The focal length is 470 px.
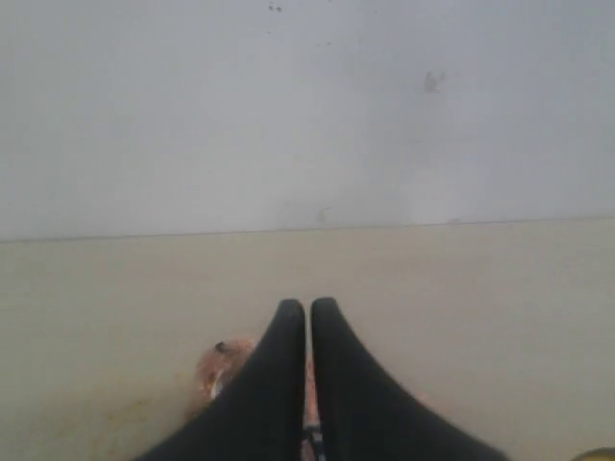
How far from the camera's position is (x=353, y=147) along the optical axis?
622mm

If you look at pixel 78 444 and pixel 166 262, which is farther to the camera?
pixel 166 262

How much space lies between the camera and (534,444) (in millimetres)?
421

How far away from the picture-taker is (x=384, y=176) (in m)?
0.655

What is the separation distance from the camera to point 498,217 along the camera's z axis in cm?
72.8

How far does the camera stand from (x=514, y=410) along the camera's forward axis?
0.451m

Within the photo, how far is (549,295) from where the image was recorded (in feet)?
1.974

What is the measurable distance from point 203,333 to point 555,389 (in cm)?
36.4

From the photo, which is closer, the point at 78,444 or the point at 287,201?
the point at 78,444

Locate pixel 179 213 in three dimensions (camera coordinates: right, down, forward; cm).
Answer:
(-17.3, 0.6, 64.6)

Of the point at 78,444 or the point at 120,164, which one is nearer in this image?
the point at 78,444

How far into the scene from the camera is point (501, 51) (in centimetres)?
57.6

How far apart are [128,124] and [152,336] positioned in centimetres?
24.7

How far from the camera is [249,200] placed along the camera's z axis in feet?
2.125

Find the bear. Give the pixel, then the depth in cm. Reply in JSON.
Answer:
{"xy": [219, 369], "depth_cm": 36.8}

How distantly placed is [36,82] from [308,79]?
11.83 inches

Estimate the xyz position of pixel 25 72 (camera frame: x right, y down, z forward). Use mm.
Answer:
(-302, -148, 516)

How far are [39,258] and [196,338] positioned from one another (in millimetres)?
258
